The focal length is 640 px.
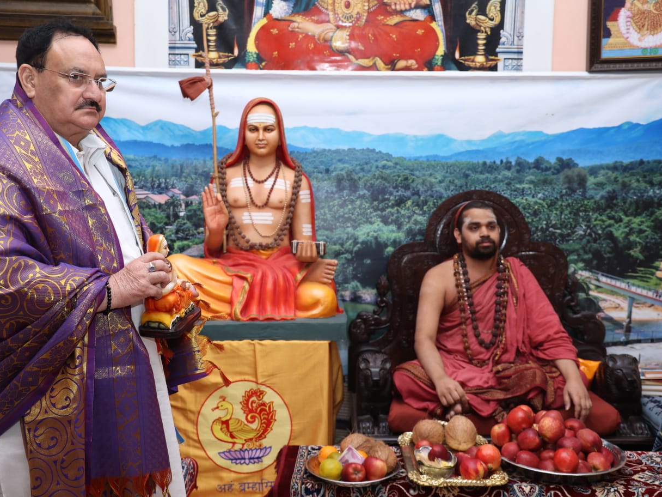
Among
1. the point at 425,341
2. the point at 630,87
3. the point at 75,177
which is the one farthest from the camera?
the point at 630,87

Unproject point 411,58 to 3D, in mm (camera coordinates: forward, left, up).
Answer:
(4540, -567, 1341)

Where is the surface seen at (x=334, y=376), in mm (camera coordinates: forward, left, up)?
(3909, -21, -781)

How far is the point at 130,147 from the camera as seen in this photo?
455cm

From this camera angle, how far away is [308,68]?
453 cm

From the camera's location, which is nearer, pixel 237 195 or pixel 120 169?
pixel 120 169

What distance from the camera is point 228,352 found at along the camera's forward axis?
11.8ft

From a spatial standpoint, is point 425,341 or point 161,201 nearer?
point 425,341

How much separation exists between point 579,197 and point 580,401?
166 centimetres

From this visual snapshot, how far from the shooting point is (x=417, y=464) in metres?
2.56

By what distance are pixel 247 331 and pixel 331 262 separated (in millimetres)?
672

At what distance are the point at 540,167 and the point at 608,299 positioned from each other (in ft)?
3.49

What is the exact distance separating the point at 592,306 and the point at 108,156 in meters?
3.64

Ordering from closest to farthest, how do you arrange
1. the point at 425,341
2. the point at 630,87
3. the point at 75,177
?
the point at 75,177
the point at 425,341
the point at 630,87

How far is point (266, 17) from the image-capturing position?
177 inches

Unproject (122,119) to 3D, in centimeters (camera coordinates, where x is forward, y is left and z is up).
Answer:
(450, 146, 91)

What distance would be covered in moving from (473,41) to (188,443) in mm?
3243

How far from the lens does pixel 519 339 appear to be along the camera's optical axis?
150 inches

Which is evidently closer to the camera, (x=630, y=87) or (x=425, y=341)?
(x=425, y=341)

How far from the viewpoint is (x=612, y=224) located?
15.0 ft

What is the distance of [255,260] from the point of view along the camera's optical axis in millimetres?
3918

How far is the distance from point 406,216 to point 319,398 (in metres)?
1.61

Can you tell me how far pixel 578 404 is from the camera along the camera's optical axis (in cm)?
352
